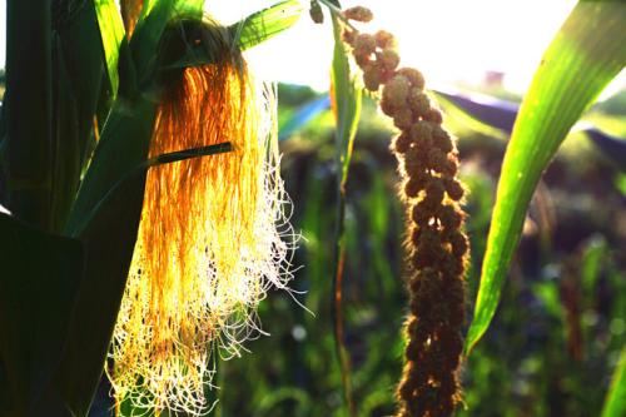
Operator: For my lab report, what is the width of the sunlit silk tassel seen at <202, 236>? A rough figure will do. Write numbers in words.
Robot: Sixty-one millimetres.
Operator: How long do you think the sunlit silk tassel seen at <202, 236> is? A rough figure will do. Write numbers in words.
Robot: One hundred fifty millimetres.
